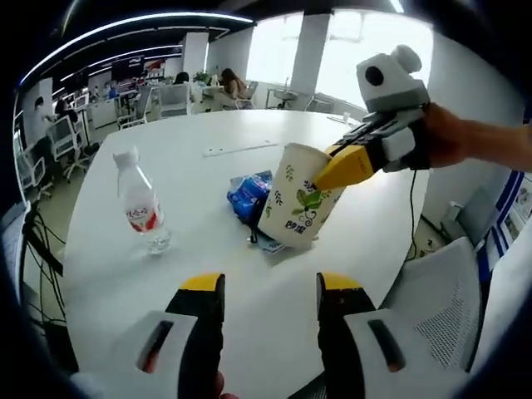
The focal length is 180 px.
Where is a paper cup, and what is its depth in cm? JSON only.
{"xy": [296, 211], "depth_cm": 13.8}
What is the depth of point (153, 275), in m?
0.20
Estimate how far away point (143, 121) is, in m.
1.36
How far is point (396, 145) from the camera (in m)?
0.11
